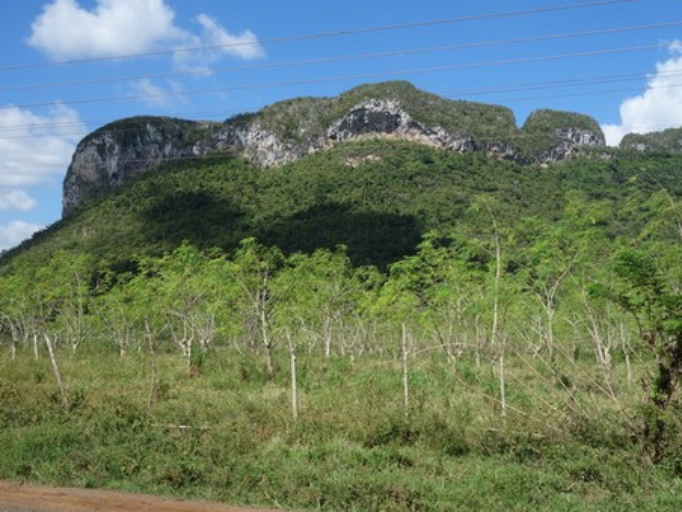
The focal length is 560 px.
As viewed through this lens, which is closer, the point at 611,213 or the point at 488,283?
the point at 611,213

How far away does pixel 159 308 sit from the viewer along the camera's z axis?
975 inches

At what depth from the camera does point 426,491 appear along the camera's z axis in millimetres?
8909

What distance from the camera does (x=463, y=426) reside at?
501 inches

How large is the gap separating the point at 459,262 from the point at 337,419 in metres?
8.45

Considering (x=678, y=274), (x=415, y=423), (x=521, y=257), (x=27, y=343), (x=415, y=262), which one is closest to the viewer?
(x=678, y=274)

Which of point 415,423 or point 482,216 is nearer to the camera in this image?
point 415,423

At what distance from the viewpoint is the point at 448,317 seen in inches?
887

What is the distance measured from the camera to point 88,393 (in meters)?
19.8

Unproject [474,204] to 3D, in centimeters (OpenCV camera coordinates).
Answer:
(377, -144, 1557)

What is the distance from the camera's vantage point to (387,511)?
8242mm

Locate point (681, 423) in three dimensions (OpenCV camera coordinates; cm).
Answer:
(633, 312, 1013)

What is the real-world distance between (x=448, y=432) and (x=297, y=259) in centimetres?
1890

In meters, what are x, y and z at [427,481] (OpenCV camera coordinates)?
(1.46, 3.74, 9.39)

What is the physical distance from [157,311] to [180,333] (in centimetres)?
2485

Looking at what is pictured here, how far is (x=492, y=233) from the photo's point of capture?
656 inches

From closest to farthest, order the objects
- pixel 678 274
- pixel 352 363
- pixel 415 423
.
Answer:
pixel 678 274 → pixel 415 423 → pixel 352 363

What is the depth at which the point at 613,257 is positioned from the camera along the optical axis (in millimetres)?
10182

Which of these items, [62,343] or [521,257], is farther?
[62,343]

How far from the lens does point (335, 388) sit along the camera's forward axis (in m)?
21.2

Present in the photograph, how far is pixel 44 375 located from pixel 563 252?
72.4 ft

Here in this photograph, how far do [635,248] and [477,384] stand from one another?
11870mm

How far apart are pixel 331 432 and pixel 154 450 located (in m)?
3.78
